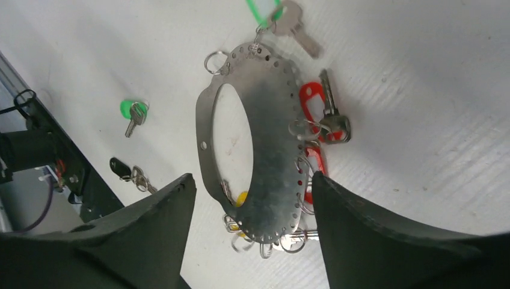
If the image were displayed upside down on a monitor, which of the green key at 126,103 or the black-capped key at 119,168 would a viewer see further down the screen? the green key
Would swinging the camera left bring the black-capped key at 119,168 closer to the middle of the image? yes
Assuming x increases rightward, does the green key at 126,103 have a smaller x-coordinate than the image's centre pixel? yes
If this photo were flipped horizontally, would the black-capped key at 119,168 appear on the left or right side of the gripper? right
